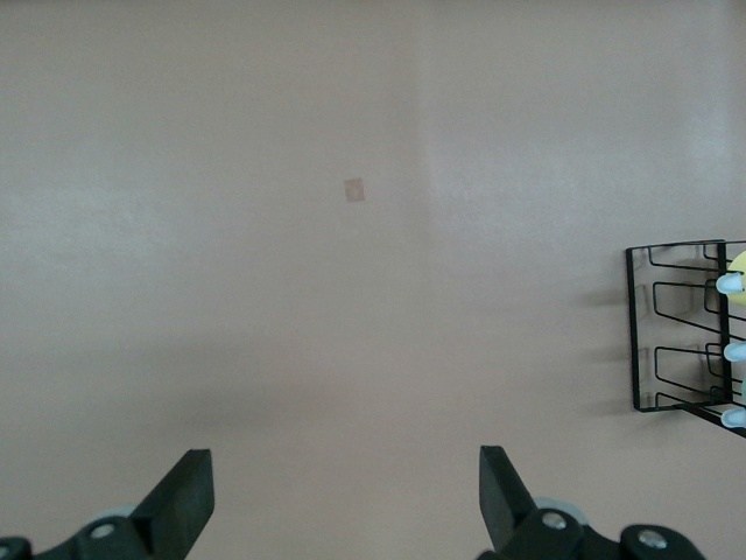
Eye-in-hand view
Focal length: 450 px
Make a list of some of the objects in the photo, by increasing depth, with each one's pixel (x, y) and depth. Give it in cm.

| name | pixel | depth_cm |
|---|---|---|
| beige square sticker | [353, 188] | 59.3 |
| black wire rack | [681, 327] | 61.5 |

